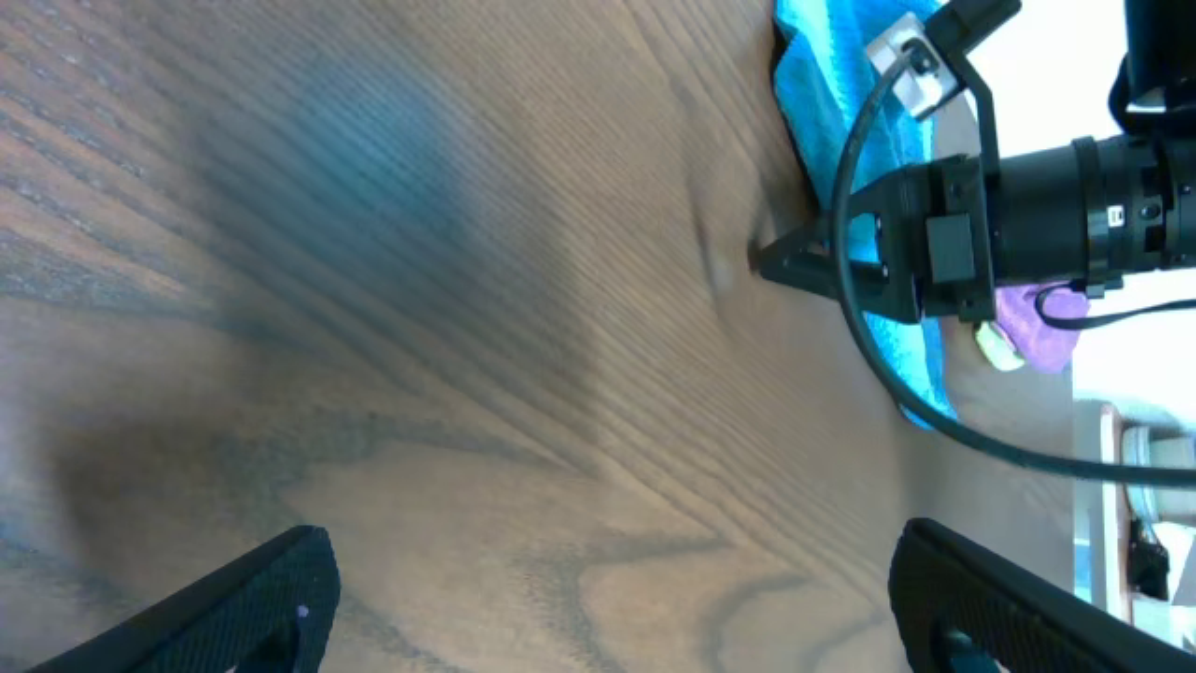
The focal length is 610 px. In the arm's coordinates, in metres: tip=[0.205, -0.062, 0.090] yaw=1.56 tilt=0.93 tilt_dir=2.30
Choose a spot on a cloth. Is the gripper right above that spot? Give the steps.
Cloth: at (821, 94)
Where the gripper would land: (338, 486)
Error right in the image ≈ 0.242 m
Error up in the image ≈ 0.197 m
Image right, in the arm's axes = (cos(yaw), sin(yaw)) = (cos(1.56), sin(1.56)) = (0.011, 1.000)
Image up, in the arm's axes = (-sin(yaw), cos(yaw)) = (-1.000, 0.011)
Move = error right × image right + error up × image up = 0.242 × (0.011, 1.000) + 0.197 × (-1.000, 0.011) = (-0.194, 0.244) m
Target = tip + move = (0.205, -0.062) + (-0.194, 0.244) = (0.011, 0.182) m
Length of the move = √((-0.194)² + 0.244²) = 0.312 m
Lined up (within 0.02 m)? 0.312 ≥ 0.02, so no
